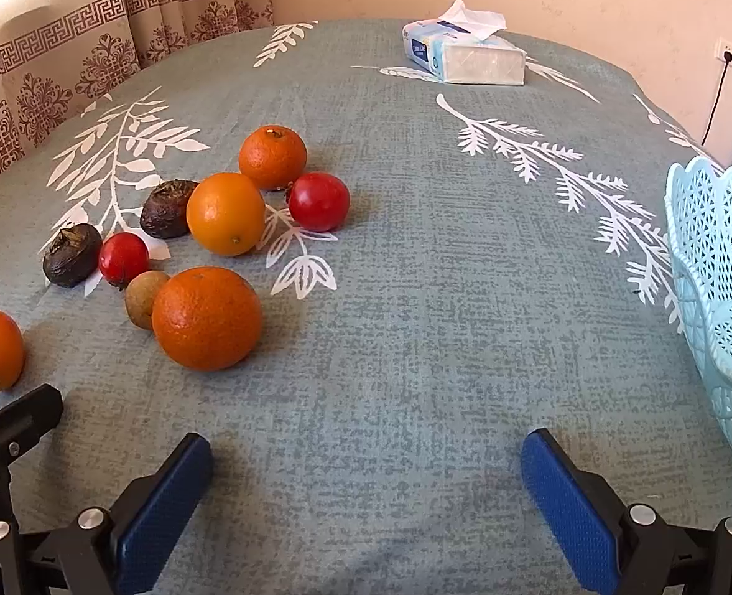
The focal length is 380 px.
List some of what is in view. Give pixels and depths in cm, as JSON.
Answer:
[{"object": "dark wrinkled fruit", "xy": [70, 254], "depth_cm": 15.9}, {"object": "tan round fruit", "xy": [145, 297], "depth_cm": 13.2}, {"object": "smooth orange", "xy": [226, 212], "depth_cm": 15.6}, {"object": "mandarin", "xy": [272, 157], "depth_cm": 19.1}]

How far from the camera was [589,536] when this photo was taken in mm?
59

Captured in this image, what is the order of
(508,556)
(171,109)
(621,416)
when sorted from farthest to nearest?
(171,109)
(621,416)
(508,556)

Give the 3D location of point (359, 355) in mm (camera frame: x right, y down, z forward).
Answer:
(-2, 20, 133)

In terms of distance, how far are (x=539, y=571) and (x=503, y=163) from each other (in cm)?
21.8

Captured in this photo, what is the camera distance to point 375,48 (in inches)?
16.23

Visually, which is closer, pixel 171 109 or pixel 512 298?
pixel 512 298

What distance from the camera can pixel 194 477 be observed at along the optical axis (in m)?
0.090

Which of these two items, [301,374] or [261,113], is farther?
[261,113]

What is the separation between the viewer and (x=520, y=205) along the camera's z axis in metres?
0.193

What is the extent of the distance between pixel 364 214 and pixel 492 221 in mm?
64

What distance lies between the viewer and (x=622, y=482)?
94 millimetres

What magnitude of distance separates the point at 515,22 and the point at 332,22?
2.445ft

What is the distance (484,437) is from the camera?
0.359ft

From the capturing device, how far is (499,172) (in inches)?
8.45

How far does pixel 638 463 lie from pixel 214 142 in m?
0.318

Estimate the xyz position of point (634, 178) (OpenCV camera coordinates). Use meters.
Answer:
(0.196, -0.092, 0.222)

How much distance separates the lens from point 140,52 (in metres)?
0.508
